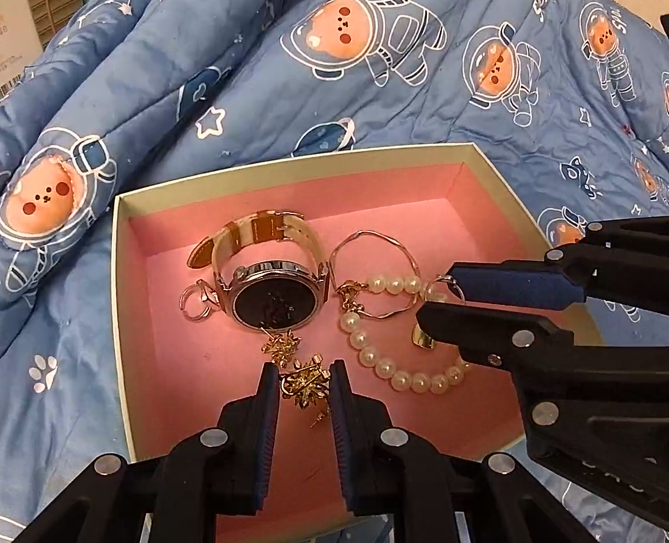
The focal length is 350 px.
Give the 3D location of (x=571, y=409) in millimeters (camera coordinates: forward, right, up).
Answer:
(65, 57, -32)

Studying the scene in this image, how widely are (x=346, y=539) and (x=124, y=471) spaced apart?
10.4 cm

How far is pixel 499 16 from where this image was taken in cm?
20.9

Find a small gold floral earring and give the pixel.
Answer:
[303,386]

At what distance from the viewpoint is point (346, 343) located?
0.545 feet

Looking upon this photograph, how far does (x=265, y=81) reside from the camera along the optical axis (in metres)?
0.191

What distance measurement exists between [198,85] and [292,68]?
2.30 inches

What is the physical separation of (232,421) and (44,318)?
13.4cm

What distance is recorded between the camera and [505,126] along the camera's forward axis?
0.267m

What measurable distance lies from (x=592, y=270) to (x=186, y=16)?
0.751 feet

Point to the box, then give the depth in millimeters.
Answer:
(124, 330), 110 millimeters

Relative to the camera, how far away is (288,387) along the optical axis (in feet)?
0.478

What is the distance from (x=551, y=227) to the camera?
0.236 metres

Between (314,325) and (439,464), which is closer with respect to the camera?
(439,464)

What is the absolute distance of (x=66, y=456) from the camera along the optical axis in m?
0.105

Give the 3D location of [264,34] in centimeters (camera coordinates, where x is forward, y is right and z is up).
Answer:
(20.8, -4.7, 17.1)

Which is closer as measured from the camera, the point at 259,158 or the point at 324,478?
the point at 324,478

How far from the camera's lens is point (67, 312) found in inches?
5.61

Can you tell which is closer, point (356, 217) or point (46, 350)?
point (46, 350)
